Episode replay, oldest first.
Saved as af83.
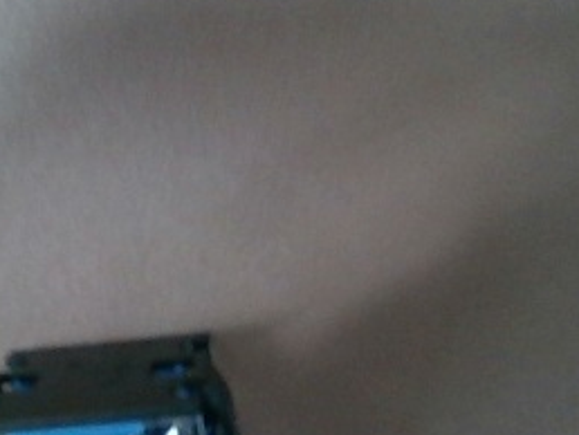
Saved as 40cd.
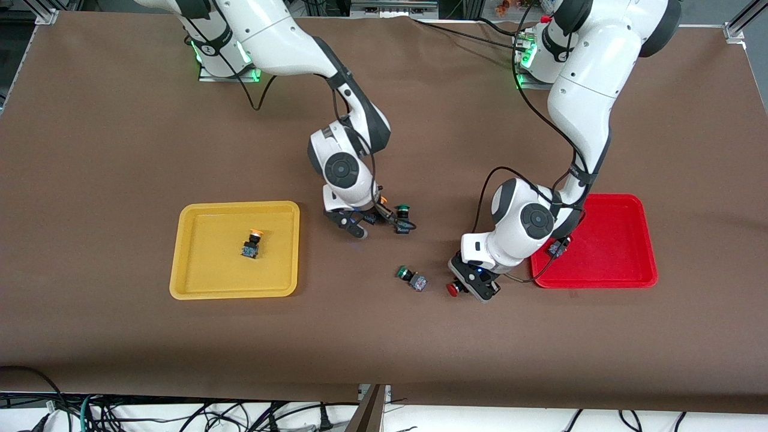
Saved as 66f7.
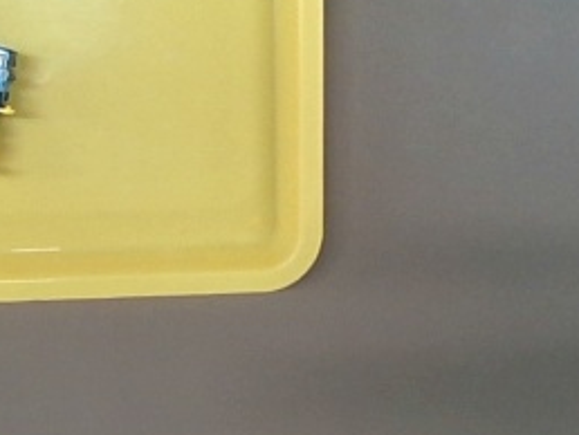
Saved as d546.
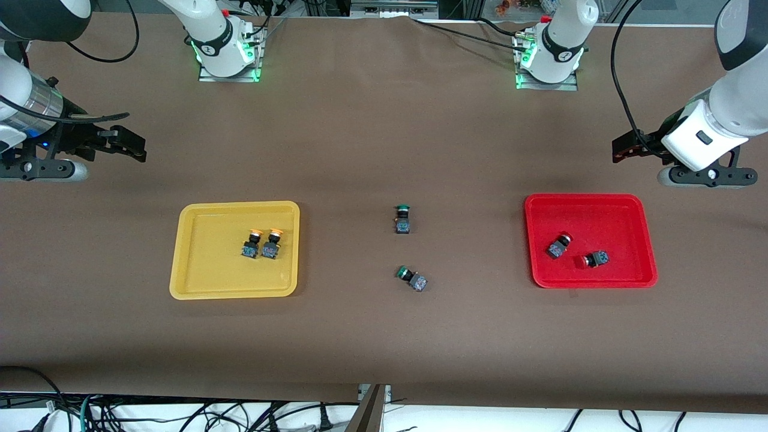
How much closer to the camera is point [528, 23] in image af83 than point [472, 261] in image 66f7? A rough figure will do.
447 millimeters.
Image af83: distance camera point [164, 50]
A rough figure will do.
125 millimeters.
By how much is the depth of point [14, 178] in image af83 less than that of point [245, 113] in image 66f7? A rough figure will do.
411 millimeters.
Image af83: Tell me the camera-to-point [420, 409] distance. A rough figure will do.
139 millimeters.
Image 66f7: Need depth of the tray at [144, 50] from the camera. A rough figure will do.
524 millimeters.
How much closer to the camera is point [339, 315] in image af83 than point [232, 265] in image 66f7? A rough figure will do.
403 millimeters.
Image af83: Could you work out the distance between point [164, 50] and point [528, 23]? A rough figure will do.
51 millimeters.
